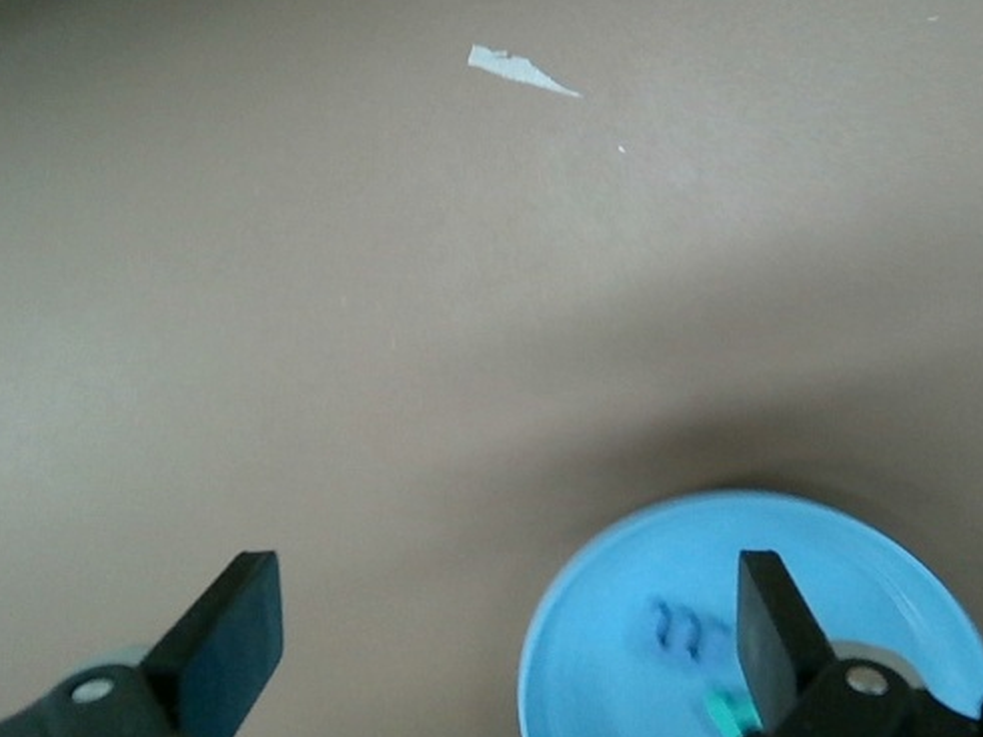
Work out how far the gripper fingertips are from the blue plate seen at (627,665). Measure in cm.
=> 21.8 centimetres
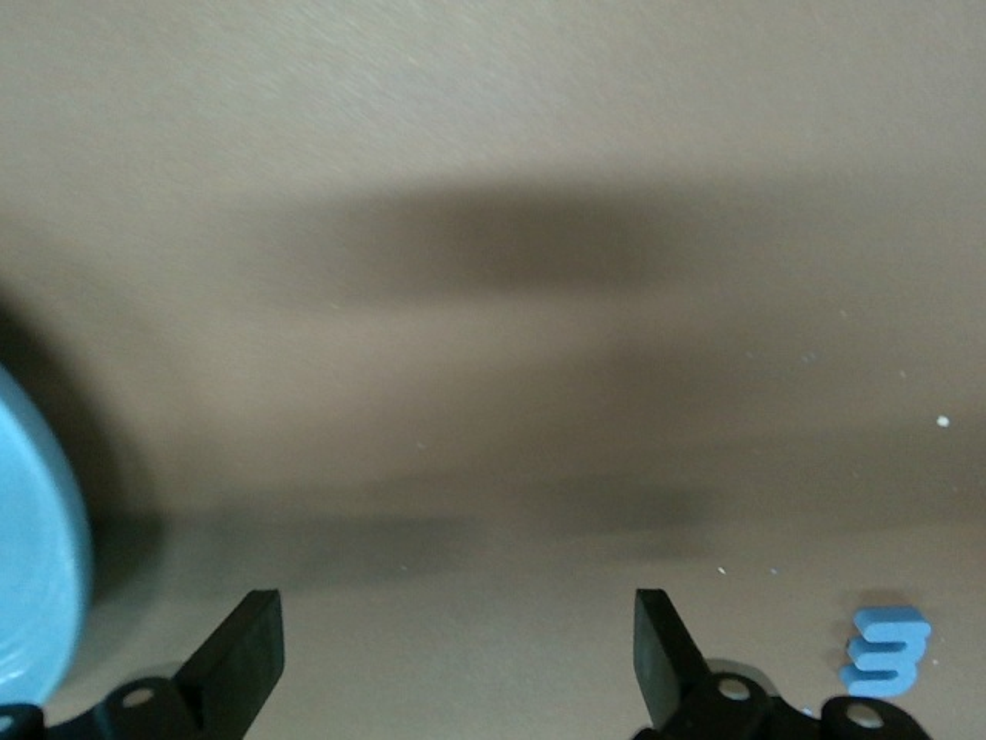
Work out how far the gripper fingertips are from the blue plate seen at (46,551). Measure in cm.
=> 13.2 centimetres
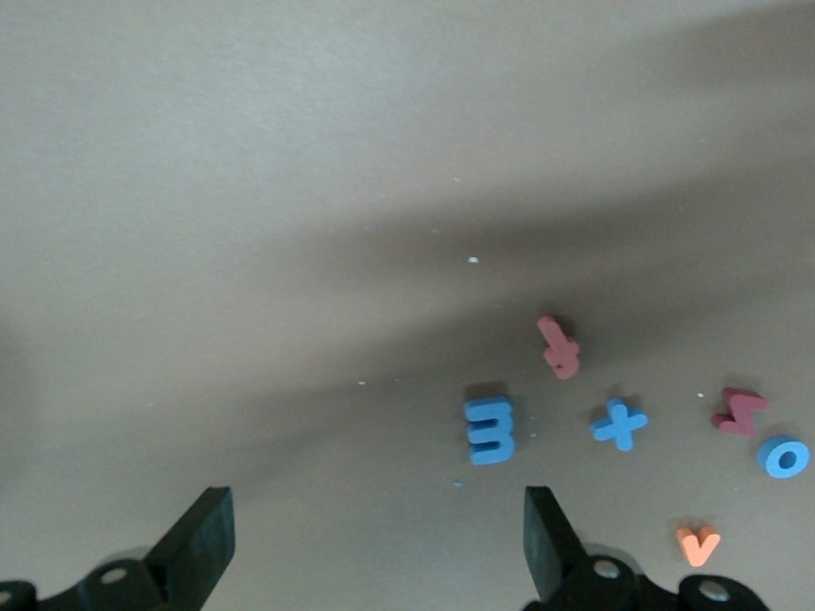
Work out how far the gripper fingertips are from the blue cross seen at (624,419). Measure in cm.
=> 16.0 centimetres
